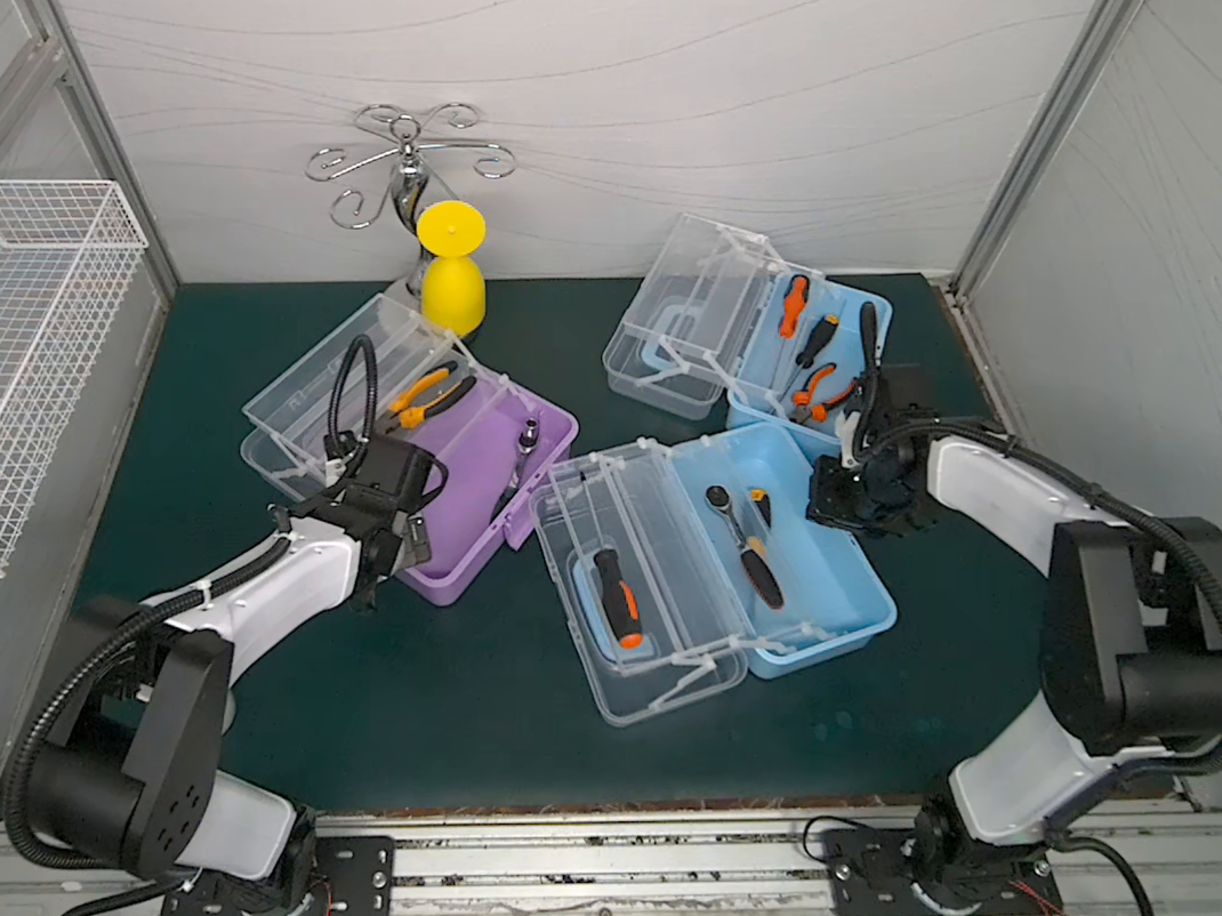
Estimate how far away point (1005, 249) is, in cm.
119.9
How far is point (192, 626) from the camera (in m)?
0.474
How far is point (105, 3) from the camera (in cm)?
92.8
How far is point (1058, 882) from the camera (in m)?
0.750
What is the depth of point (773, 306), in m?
1.124
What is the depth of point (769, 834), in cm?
78.6
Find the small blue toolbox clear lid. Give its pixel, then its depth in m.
(688, 339), 1.038 m
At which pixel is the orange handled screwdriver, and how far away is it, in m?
(800, 292), 1.106 m
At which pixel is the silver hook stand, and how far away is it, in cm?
(399, 174), 96.5 cm
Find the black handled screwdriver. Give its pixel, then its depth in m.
(821, 335), 1.160 m
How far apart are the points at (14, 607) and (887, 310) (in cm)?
110.0
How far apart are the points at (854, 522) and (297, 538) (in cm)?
56.3
